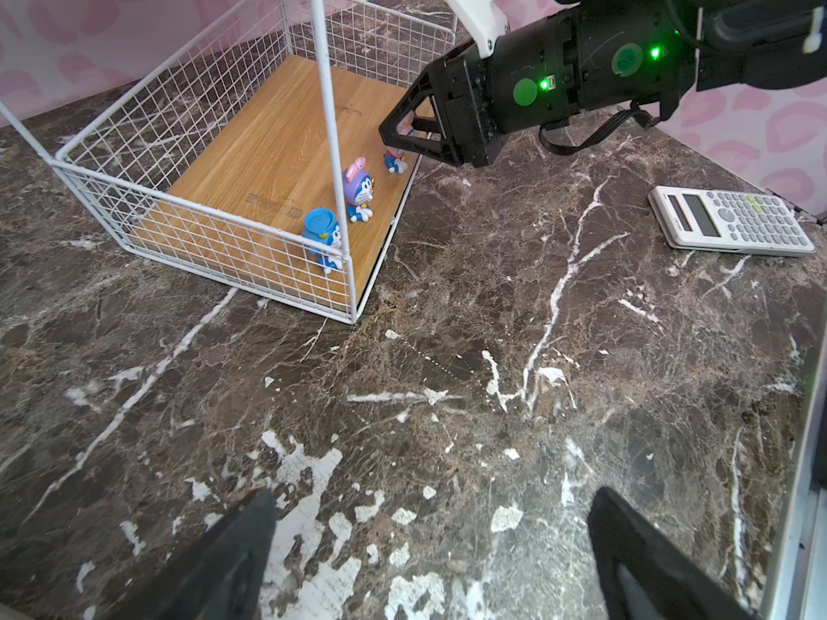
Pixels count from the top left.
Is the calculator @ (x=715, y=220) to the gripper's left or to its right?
Right, as far as I can tell.
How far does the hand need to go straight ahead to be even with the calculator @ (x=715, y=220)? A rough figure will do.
I'd say 32 centimeters.
